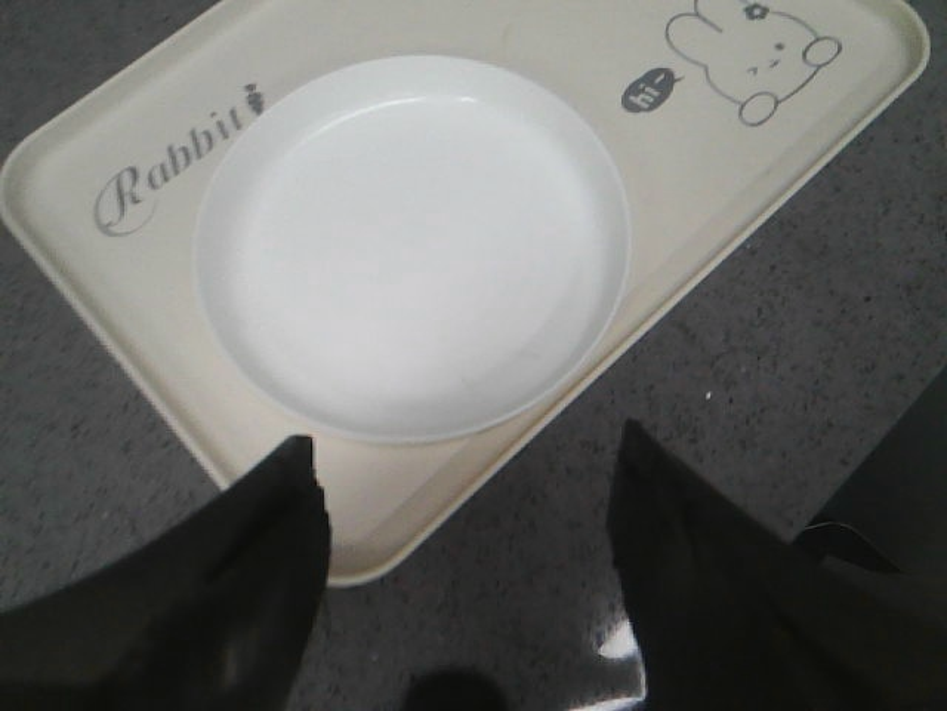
To tow the tray at column 718, row 102 toward the nearer side edge of the picture, do you pull it left?
=> No
Suppose the lens faces south horizontally: is the tray at column 718, row 102 more to the east or west of the image centre?
=> West
